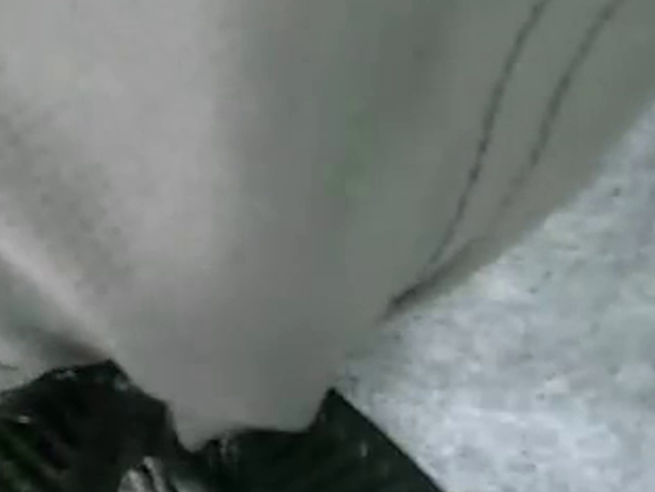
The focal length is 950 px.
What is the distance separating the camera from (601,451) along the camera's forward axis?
12.2 cm

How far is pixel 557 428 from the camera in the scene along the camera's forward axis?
12.0cm

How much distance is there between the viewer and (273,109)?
3.78 inches

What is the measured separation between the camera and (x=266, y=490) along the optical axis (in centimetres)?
10.4

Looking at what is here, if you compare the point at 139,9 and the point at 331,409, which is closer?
the point at 139,9

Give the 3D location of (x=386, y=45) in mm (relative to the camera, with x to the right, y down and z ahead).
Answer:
(6, -20, 95)

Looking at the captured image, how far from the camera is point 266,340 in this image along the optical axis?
0.364 feet

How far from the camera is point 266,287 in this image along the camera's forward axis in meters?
0.107

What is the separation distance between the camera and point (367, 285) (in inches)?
4.24

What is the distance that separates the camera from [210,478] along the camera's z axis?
121 millimetres

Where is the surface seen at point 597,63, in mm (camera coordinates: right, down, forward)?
(25, -17, 95)

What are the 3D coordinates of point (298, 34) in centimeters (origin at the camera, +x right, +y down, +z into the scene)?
(-0.3, -2.1, 9.3)

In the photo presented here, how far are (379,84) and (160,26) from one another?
0.023 m

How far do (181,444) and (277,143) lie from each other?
0.046 m

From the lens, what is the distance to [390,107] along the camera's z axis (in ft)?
0.320

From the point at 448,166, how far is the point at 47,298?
0.050 m

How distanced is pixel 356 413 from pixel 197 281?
0.025 metres

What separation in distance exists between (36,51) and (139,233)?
23mm
